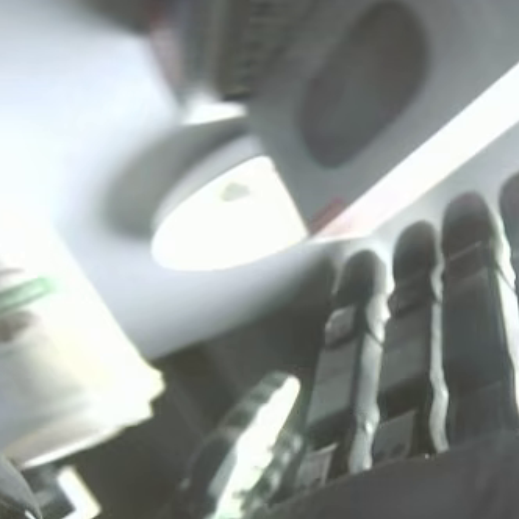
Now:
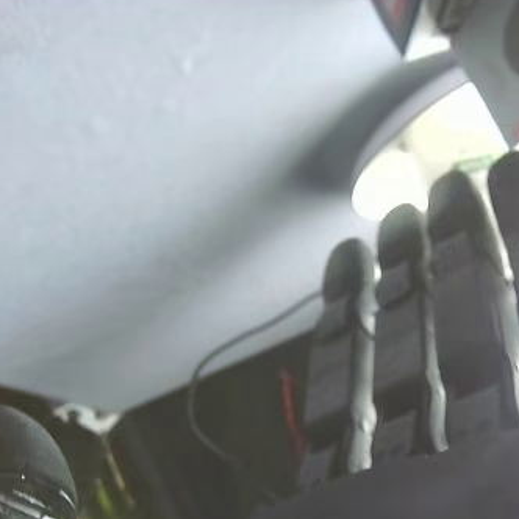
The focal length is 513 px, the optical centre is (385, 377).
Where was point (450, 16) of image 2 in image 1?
[236, 83]
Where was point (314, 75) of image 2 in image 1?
[86, 120]
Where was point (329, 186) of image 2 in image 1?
[128, 233]
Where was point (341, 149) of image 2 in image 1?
[138, 197]
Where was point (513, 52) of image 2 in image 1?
[309, 136]
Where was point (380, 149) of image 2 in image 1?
[182, 204]
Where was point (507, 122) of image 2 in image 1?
[307, 208]
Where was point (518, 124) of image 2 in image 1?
[316, 213]
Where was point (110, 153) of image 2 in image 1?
out of view
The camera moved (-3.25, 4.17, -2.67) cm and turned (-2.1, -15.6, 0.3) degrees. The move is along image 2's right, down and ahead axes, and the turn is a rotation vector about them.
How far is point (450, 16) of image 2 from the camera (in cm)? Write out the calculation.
In image 1: (236, 83)
Lens distortion: small
Corrected for the turn = (236, 83) rotated by (2.1, 15.6, -0.3) degrees = (377, 71)
Shift in x = 377 - 450 = -73 px
Pixels from centre = 377 - 385 = -8 px
Depth = (focal length * move right - pixels from centre * move ahead) / shift = (513 * (-3.25) - (-8) * (-2.67)) / (-73) = (-1667.25 - 21.36) / (-73) = -1688.61 / (-73) = 23.1 cm
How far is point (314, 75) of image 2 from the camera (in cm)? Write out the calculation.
In image 1: (86, 120)
Lens distortion: small
Corrected for the turn = (86, 120) rotated by (2.1, 15.6, -0.3) degrees = (246, 127)
Shift in x = 246 - 314 = -68 px
Pixels from centre = 246 - 385 = -139 px
Depth = (focal length * move right - pixels from centre * move ahead) / shift = (513 * (-3.25) - (-139) * (-2.67)) / (-68) = (-1667.25 - 371.13) / (-68) = -2038.38 / (-68) = 30.0 cm
